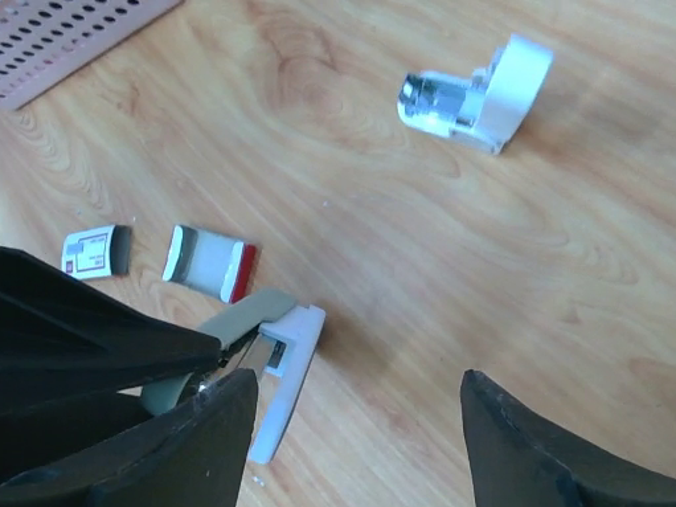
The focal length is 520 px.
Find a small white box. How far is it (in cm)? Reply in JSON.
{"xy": [94, 252], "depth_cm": 38.6}
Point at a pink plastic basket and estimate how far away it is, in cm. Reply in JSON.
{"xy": [20, 45], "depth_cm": 40.7}
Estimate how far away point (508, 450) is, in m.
0.097
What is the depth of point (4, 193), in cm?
51.1
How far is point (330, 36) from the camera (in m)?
0.301
